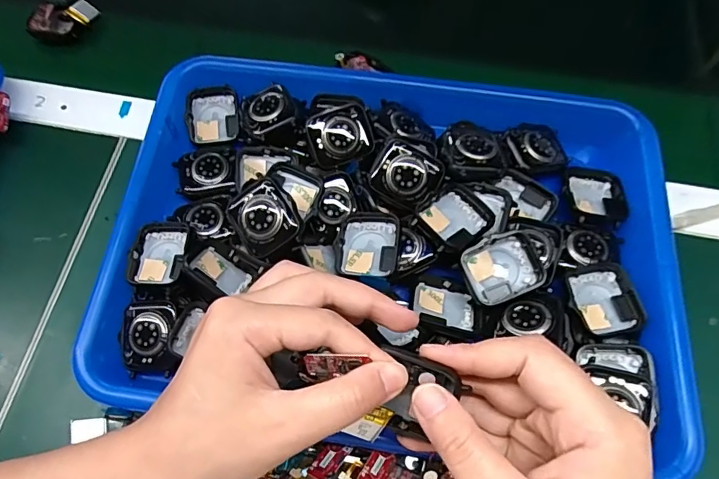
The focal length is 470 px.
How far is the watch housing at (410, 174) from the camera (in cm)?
28.9
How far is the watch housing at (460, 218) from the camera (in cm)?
28.1
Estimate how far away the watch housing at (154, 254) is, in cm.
28.2
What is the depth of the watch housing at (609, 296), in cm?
26.9
